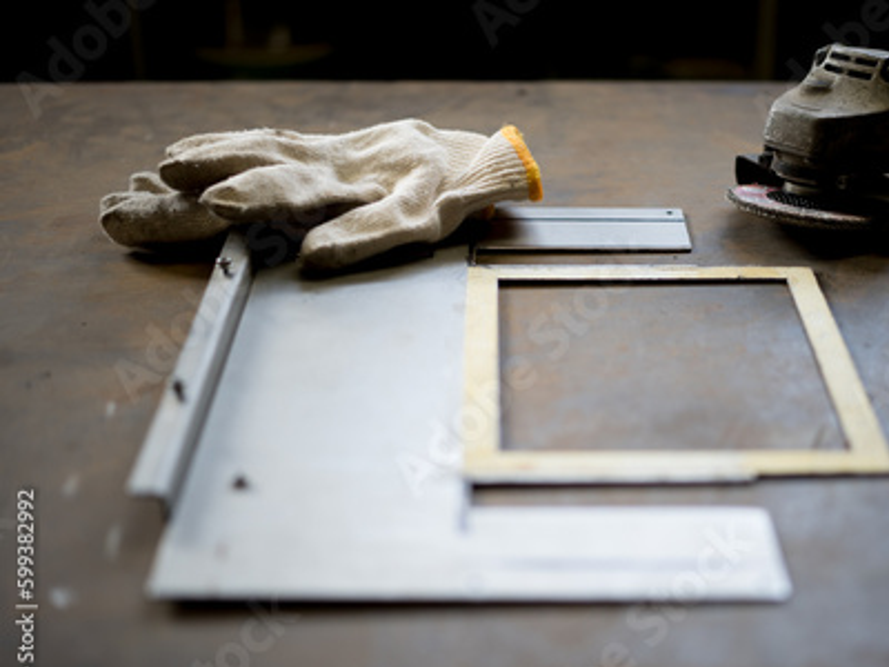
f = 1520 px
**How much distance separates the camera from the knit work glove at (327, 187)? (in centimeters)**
That's 78.0 centimeters.

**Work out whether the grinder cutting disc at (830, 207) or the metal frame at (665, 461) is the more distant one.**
I think the grinder cutting disc.

